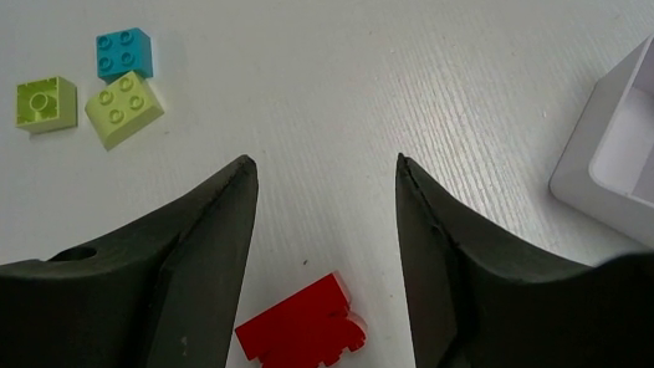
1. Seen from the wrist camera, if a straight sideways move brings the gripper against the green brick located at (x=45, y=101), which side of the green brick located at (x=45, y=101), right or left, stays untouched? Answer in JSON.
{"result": "left"}
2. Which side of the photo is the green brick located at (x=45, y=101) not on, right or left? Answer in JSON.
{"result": "right"}
